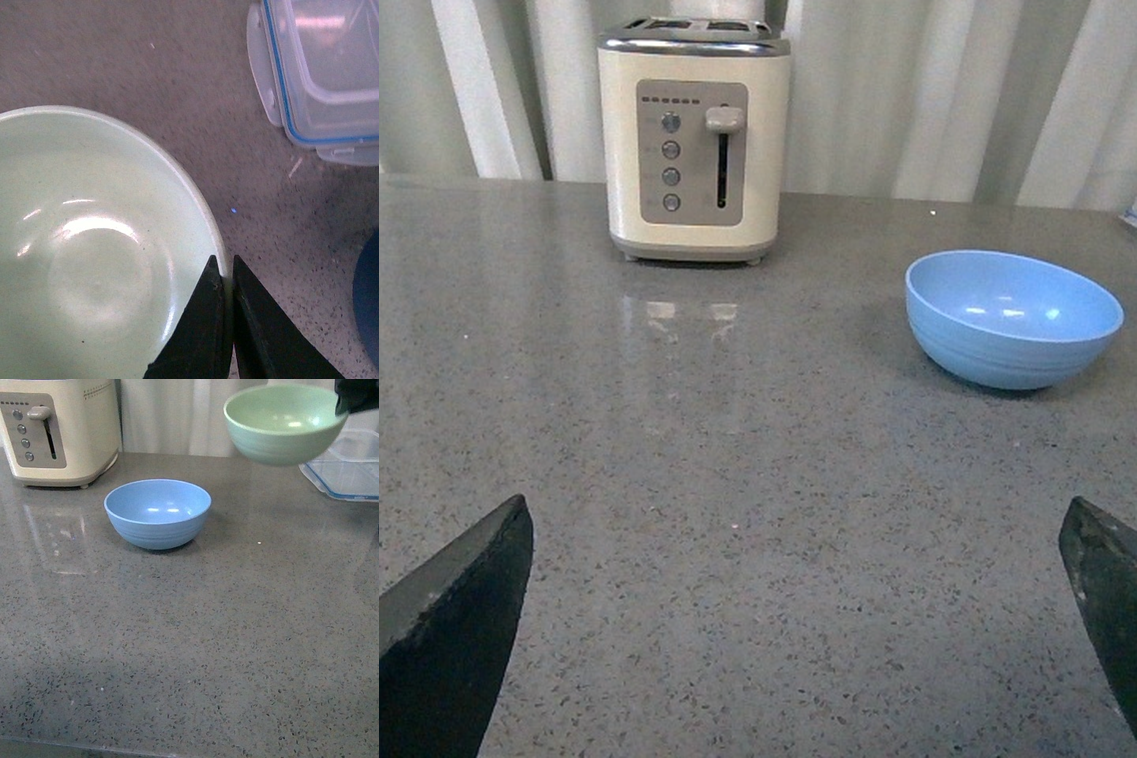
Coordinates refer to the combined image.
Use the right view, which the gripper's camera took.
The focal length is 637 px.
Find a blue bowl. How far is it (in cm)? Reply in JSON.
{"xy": [1015, 315], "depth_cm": 45.4}
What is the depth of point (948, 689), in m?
0.230
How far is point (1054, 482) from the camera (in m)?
0.333
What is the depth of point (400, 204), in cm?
70.0
